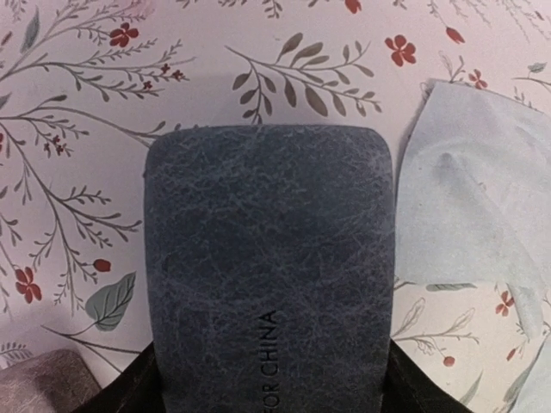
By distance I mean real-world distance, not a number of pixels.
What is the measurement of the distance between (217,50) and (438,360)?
0.17 m

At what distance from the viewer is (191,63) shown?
4.29 inches

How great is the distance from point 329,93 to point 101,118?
3.78 inches

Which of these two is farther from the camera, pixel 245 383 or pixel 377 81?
pixel 377 81

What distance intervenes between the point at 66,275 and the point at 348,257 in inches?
4.55

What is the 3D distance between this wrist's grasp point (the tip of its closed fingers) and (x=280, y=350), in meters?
0.03

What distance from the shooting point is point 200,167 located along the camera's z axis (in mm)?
68

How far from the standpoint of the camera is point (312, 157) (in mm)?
69

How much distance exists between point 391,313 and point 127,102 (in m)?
0.12

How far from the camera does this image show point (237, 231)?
0.07 metres

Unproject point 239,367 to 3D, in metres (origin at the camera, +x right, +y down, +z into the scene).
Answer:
(-0.008, 0.042, 0.066)

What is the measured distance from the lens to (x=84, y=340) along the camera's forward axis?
4.06 inches

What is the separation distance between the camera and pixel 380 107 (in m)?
0.11

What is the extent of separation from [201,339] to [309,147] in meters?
0.05

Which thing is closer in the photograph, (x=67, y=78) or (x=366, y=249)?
(x=366, y=249)

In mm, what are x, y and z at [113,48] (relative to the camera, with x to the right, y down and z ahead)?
(-73, -70, 108)

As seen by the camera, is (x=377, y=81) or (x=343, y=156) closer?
(x=343, y=156)

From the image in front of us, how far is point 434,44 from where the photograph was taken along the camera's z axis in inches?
4.49

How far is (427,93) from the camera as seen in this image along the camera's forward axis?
0.369 feet

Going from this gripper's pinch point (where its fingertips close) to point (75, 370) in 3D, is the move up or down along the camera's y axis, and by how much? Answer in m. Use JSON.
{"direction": "down", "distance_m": 0.021}

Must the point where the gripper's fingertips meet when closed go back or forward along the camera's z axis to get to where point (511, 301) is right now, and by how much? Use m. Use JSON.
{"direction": "forward", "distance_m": 0.018}

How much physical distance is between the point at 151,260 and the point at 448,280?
0.12m

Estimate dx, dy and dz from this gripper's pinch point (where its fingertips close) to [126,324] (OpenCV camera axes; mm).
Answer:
(-61, -1, 11)

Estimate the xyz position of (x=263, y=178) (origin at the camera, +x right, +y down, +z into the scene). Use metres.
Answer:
(-0.002, -0.006, 0.068)

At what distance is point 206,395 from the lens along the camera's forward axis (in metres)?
0.07
